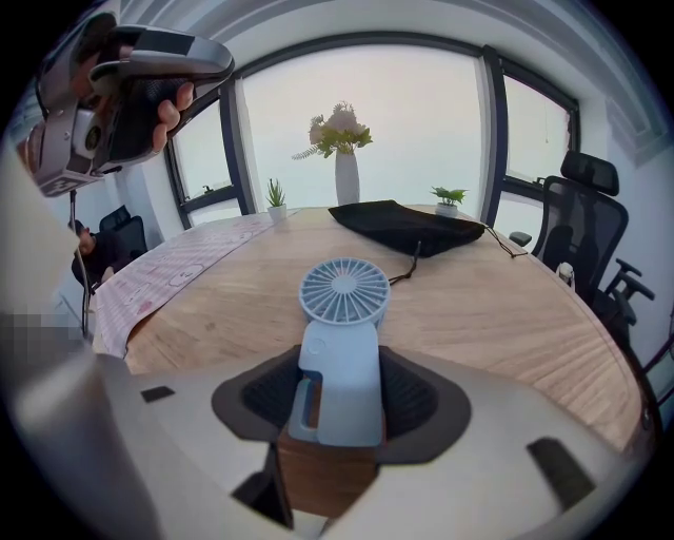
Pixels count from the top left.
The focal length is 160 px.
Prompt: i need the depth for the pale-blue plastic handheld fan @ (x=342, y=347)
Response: The z-distance from the camera to the pale-blue plastic handheld fan @ (x=342, y=347) is 89 mm.

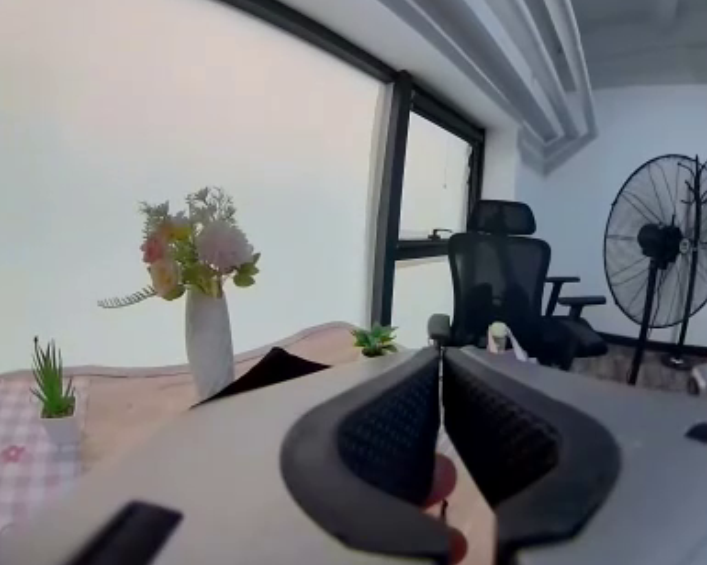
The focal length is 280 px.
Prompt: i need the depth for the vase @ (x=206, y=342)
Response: The z-distance from the camera to the vase @ (x=206, y=342) is 446 mm.

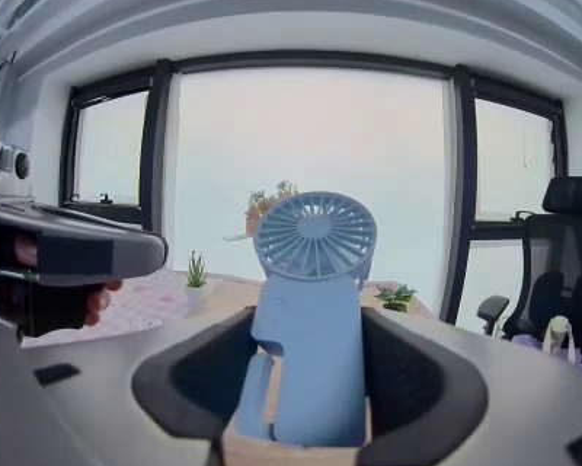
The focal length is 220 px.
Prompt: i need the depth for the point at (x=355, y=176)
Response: The z-distance from the camera to the point at (x=355, y=176) is 1085 mm.

